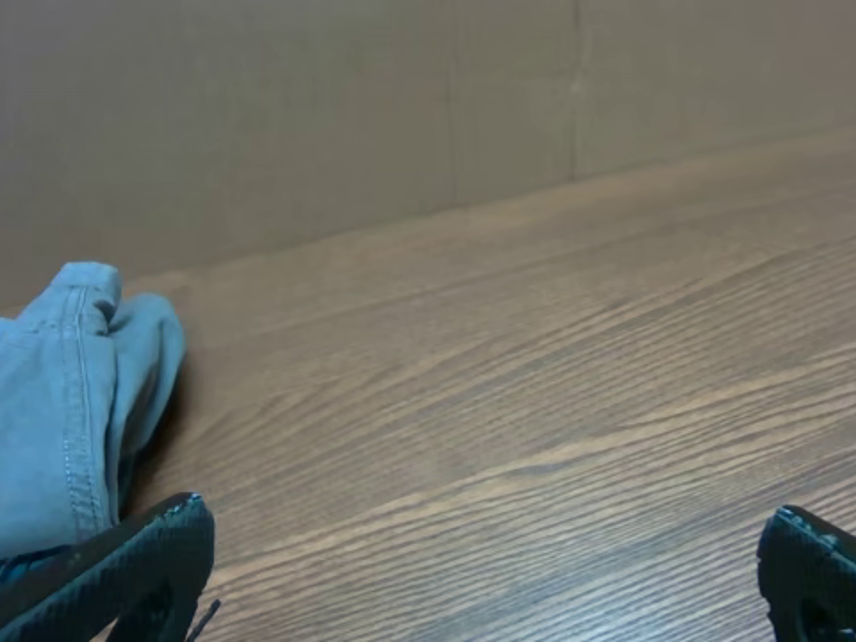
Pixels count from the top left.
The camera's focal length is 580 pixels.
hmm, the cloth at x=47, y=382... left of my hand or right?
left
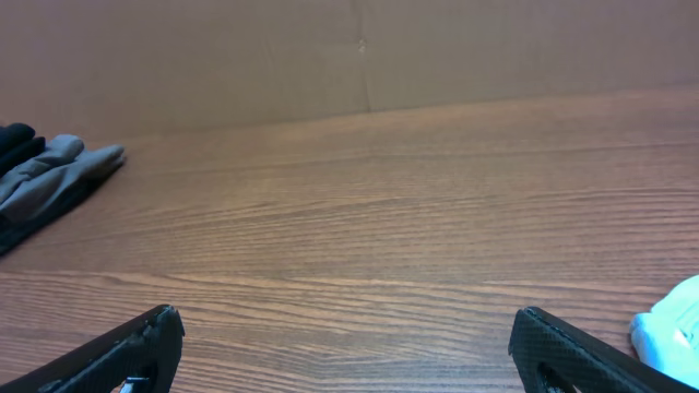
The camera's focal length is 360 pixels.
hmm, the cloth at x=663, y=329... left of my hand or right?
right
